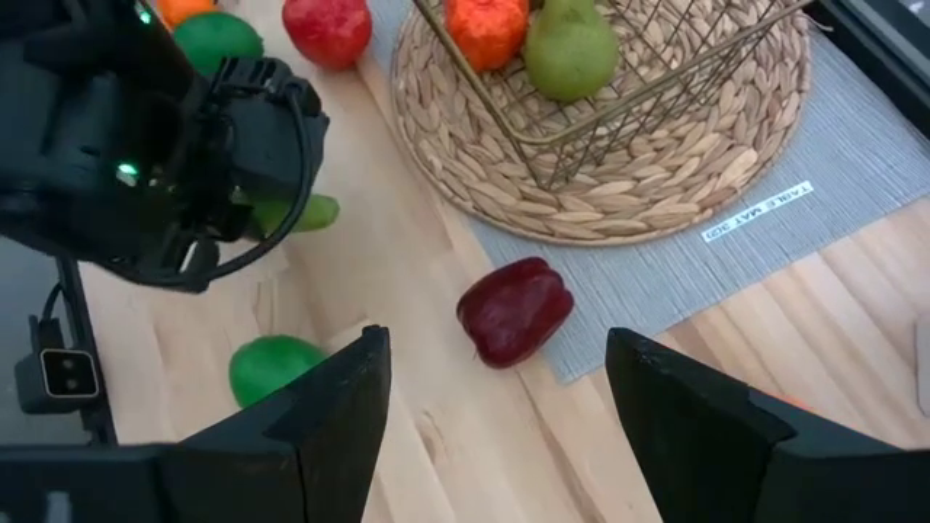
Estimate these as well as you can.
Prompt: Side of the pear @ (573,44) with respect to the end effector: left or right?
Response: right

Prompt: Is the gripper going to be short of the pear @ (573,44) even after moving 600mm in the direction it points? Yes or no?
Response: No

Prompt: How far do you have to raise or lower the gripper, in its own frame, to point straight at the basket @ (689,38)? [mm] No need to be exact.
Response: 101 up

Prompt: distance camera the basket @ (689,38)
[mm] No need to be exact.
Response: 426

Prompt: The pear @ (573,44) relative to the end effector axis, up/down, as seen from the wrist camera? [mm] No need to be exact.
Response: 90 up

Prompt: Determine the left-right offset of the basket @ (689,38) from the fingertips. [mm] No need to be exact.
Response: 198 right

